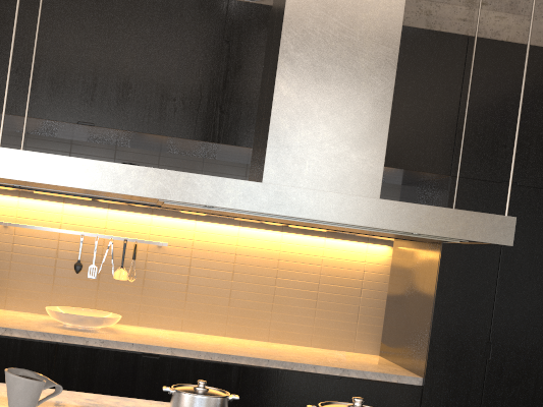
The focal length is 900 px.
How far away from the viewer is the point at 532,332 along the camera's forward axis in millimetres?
5536

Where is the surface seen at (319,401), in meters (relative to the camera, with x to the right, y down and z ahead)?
(0.28, 1.17, 5.33)

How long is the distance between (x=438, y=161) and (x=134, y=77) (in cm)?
187

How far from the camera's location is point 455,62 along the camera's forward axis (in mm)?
5522

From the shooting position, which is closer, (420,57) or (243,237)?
(420,57)

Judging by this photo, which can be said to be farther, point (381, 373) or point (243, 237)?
point (243, 237)

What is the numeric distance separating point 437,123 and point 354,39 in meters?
2.70

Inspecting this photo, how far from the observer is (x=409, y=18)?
6559 mm

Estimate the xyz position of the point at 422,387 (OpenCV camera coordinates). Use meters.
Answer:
(0.90, 1.10, 5.44)

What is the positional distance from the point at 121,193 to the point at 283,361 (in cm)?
286

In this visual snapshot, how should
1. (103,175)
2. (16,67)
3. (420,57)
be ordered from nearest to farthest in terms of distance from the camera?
(103,175), (16,67), (420,57)

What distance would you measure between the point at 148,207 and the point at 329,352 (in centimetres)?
159

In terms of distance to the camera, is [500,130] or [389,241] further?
[389,241]

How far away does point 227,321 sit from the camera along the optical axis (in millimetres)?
6283

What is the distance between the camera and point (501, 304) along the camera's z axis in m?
5.51

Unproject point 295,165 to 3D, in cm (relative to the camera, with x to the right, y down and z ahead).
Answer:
(8, -12, 285)

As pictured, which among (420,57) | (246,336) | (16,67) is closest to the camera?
(16,67)

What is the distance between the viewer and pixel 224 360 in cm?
528

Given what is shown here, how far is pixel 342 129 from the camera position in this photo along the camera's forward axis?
288 cm

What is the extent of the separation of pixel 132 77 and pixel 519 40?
2.98m

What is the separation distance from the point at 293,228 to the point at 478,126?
151 cm

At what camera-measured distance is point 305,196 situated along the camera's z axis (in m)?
2.78

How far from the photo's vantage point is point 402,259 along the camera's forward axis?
620cm
